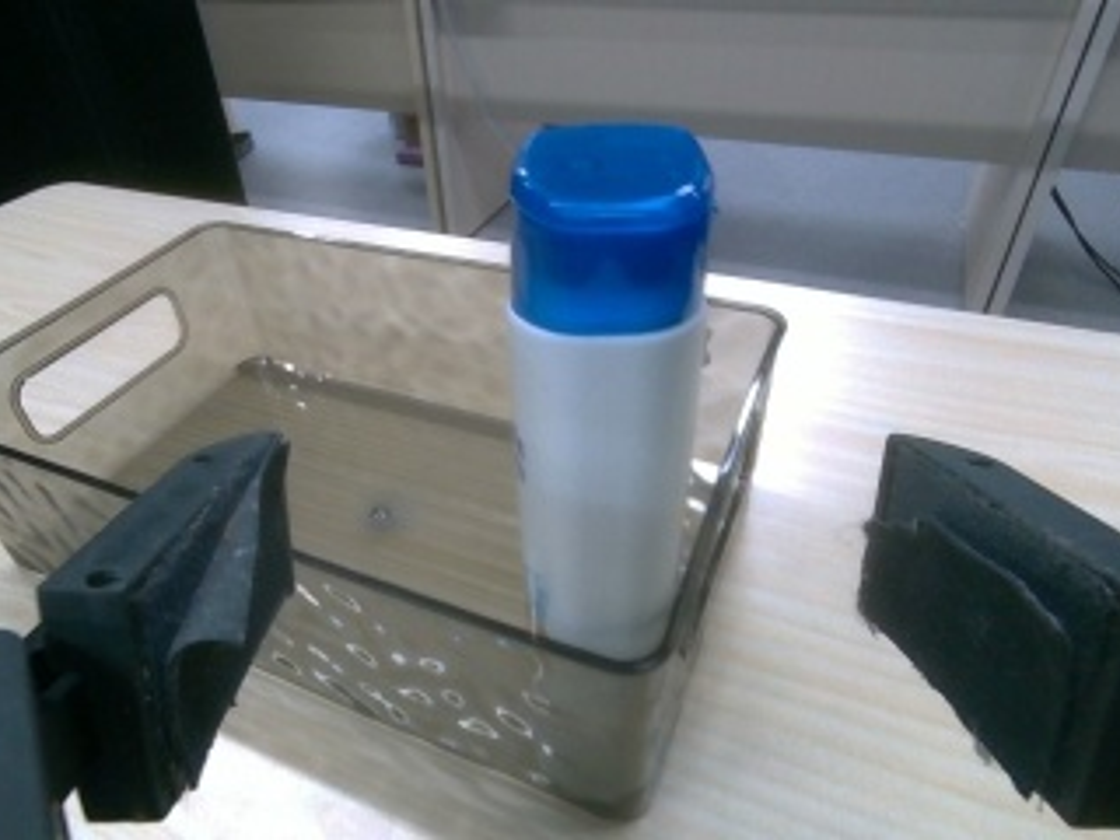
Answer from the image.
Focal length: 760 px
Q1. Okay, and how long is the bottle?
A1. Judging from the image, the bottle is about 10.6 centimeters long.

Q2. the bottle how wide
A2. Width-wise, the bottle comes in at 3.0 centimeters.

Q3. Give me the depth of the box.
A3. The box sits 36.6 centimeters from the camera.

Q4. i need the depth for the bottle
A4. The distance between the lens and the bottle is 11.5 centimeters.

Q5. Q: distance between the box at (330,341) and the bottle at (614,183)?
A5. The Euclidean distance from the box at (330,341) to the bottle at (614,183) measures 27.1 centimeters.

